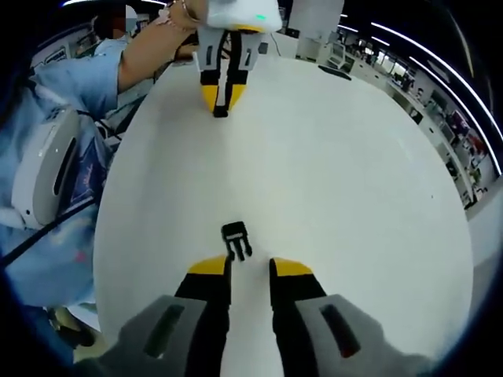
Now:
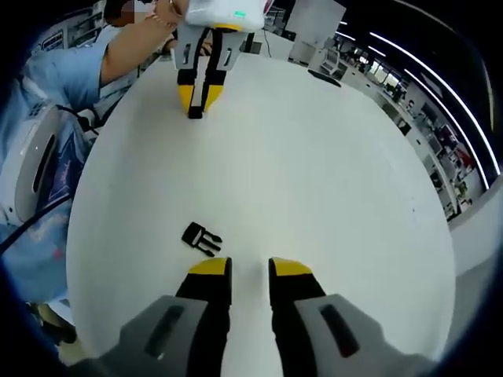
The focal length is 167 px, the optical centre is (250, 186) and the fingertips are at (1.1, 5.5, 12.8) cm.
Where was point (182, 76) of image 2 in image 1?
[206, 77]
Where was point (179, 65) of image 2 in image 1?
[203, 66]
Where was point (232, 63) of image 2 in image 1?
[252, 62]
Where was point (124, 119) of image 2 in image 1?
[148, 122]
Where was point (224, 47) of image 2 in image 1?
[244, 48]
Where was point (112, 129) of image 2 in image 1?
[137, 131]
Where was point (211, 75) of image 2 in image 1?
[233, 75]
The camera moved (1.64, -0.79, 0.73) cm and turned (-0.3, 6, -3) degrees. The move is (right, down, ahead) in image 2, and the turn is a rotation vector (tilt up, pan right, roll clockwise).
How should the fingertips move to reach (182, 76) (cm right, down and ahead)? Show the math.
Match in image 1: (206, 77)
Lens distortion: too large to triangulate
Depth ≈ 16.1 cm
Right of the camera ≈ -8.4 cm
Down from the camera ≈ -13.7 cm
From the fingertips = (right, down, depth) − fingertips = (-8.4, -13.7, 16.1) − (1.1, 5.5, 12.8) = (-9.5, -19.2, 3.3) cm
If I closed now, would that point be between the fingertips? no
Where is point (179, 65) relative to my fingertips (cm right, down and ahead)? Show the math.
Match in image 1: (203, 66)
Lens distortion: too large to triangulate
Depth ≈ 14.6 cm
Right of the camera ≈ -8.5 cm
Down from the camera ≈ -14.5 cm
From the fingertips = (right, down, depth) − fingertips = (-8.5, -14.5, 14.6) − (1.1, 5.5, 12.8) = (-9.6, -20.0, 1.8) cm
If I closed now, would that point be between the fingertips? no
